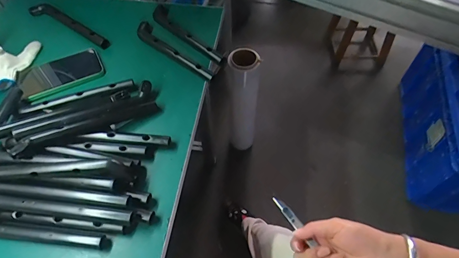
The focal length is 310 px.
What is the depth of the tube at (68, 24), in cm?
72.6
